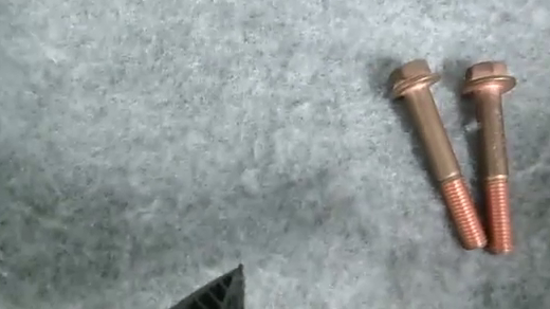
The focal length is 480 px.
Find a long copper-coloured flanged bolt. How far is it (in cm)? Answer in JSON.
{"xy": [411, 80], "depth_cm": 18.6}
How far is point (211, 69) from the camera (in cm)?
18.8
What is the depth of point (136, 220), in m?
0.17
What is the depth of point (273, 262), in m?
0.17
